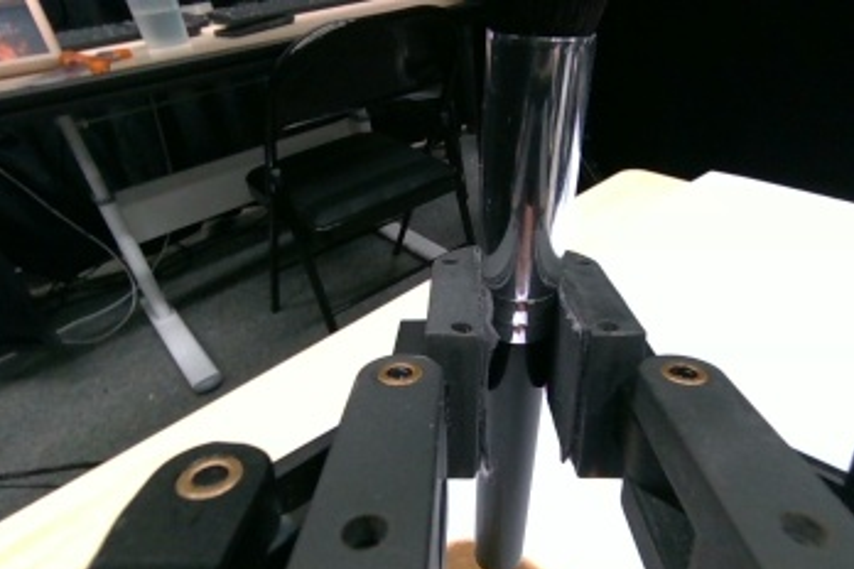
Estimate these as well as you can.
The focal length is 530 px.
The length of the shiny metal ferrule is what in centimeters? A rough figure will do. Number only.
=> 5
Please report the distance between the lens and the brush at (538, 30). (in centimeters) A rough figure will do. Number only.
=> 7
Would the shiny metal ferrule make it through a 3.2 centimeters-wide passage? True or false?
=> true
